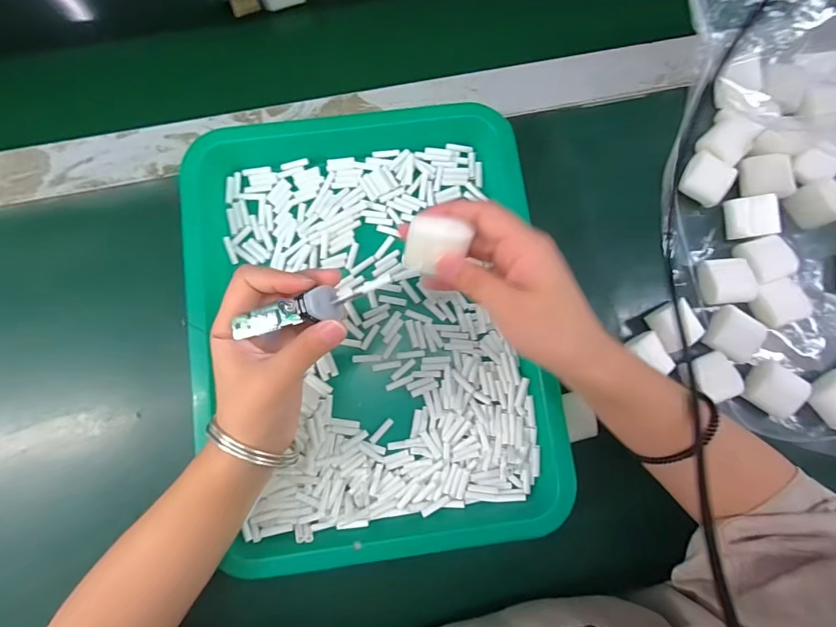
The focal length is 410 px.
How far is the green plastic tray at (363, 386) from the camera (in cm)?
31.6
